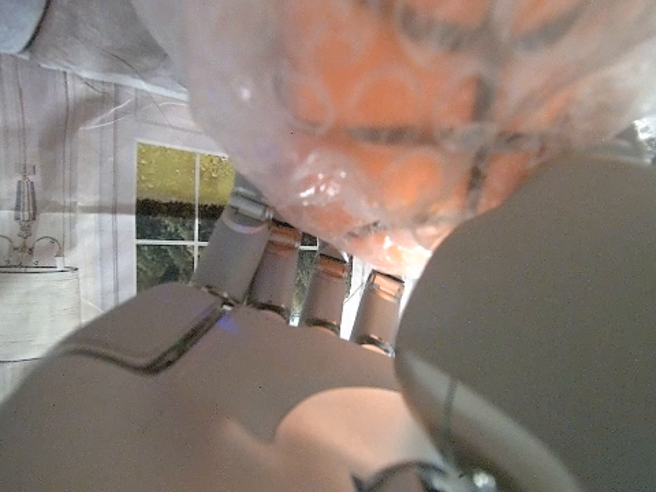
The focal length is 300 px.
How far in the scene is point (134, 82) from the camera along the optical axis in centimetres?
40.7

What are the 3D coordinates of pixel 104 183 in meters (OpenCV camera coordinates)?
(-0.288, -0.074, 0.400)

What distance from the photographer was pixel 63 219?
1.260 feet

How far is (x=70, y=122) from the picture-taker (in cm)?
38.5

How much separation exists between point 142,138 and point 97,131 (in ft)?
0.159

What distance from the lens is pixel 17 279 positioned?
37.0 centimetres

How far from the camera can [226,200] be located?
46.9cm

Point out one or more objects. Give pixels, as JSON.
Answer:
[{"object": "wrapped ball", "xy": [417, 130]}]

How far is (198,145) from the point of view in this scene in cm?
44.8

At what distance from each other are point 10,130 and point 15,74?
0.058 m

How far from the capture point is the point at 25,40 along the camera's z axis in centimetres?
35.6

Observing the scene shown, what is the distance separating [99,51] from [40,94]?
83 mm

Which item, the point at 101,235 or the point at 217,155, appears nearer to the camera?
the point at 101,235

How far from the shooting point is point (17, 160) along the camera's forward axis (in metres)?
0.370

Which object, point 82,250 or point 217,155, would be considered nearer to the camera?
point 82,250

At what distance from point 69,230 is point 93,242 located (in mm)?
28

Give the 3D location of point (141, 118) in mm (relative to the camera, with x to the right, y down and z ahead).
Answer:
(-248, -156, 414)
